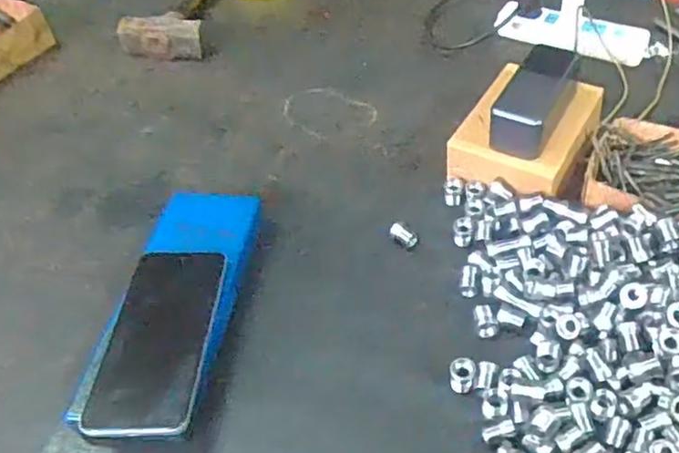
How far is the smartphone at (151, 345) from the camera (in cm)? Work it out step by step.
Edge pixels: (160, 252), (124, 438)
Actual span parallel to the image plane ~ 15.1 cm
Apparent span = sqrt((160 - 124)**2 + (438 - 252)**2) = 189 px
Focal length ~ 640 px
Depth = focal length * actual span / apparent span = 640 * 15.1 / 189 = 51.1 cm
